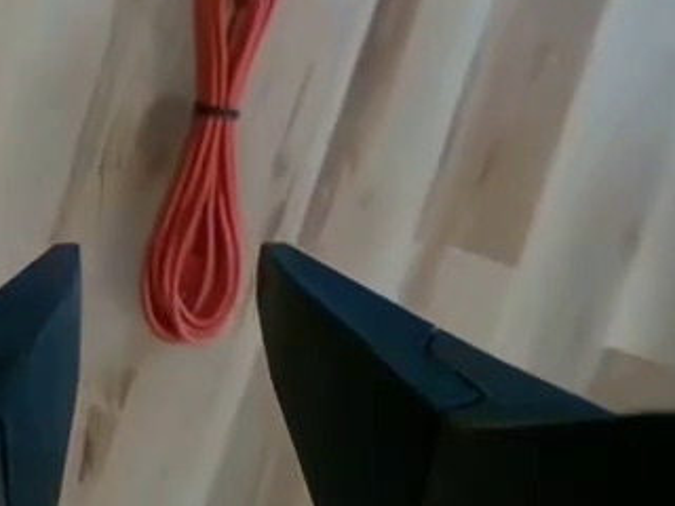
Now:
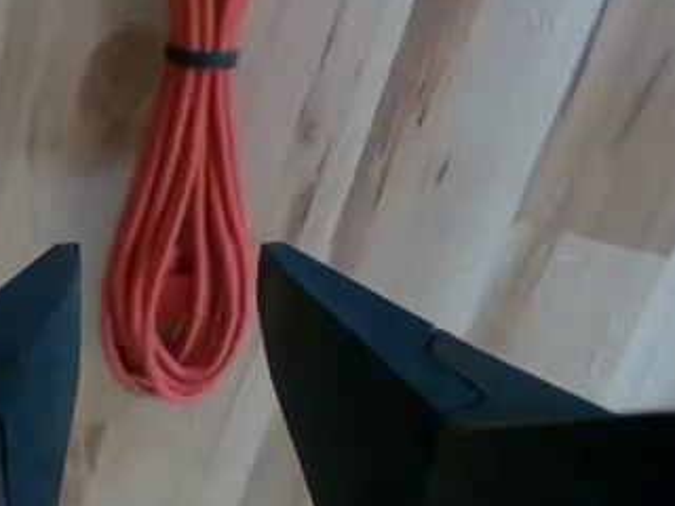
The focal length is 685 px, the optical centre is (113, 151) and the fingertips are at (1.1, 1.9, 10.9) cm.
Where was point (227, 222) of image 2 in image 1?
[228, 219]
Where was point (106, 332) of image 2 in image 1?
[144, 293]
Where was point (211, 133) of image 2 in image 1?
[221, 162]
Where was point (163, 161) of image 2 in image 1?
[189, 177]
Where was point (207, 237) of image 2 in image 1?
[215, 229]
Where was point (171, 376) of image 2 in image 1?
[189, 324]
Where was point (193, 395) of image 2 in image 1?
[205, 338]
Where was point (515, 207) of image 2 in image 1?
[415, 227]
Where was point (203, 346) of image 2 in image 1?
[210, 303]
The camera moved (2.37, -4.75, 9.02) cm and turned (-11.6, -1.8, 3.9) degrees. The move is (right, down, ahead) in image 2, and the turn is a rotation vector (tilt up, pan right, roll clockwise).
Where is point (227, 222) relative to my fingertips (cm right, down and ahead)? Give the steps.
Match in image 1: (228, 219)
Lens distortion: small
Corrected for the turn = (228, 219) rotated by (11.6, 1.8, -3.9) degrees = (250, 71)
Shift in y = 71 - 222 = -151 px
Pixels from centre = 71 - 151 = -80 px
Depth = (focal length · move down - pixels from centre · move ahead) / shift = (685 · (-4.75) - (-80) · 9.02) / (-151) = (-3253.75 - (-721.6)) / (-151) = -2532.15 / (-151) = 16.8 cm
Right of the camera = (x - centre x) · depth / focal length = (227 - 113) · 16.8 / 685 = 2.8 cm
Down from the camera = (y - centre y) · depth / focal length = (222 - 151) · 16.8 / 685 = 1.7 cm
From the fingertips = (right, down, depth) - fingertips = (2.8, 1.7, 16.8) - (1.1, 1.9, 10.9) = (1.7, -0.2, 5.9) cm
Between the fingers? no
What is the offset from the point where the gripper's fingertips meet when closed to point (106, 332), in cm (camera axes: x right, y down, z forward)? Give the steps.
Match in image 1: (144, 293)
Lens distortion: small
Corrected for the turn = (144, 293) rotated by (11.6, 1.8, -3.9) degrees = (170, 149)
Shift in y = 149 - 332 = -183 px
Pixels from centre = 149 - 151 = -2 px
Depth = (focal length · move down - pixels from centre · move ahead) / shift = (685 · (-4.75) - (-2) · 9.02) / (-183) = (-3253.75 - (-18.04)) / (-183) = -3235.71 / (-183) = 17.7 cm
Right of the camera = (x - centre x) · depth / focal length = (106 - 113) · 17.7 / 685 = -0.2 cm
Down from the camera = (y - centre y) · depth / focal length = (332 - 151) · 17.7 / 685 = 4.7 cm
From the fingertips = (right, down, depth) - fingertips = (-0.2, 4.7, 17.7) - (1.1, 1.9, 10.9) = (-1.3, 2.8, 6.8) cm
Between the fingers? no
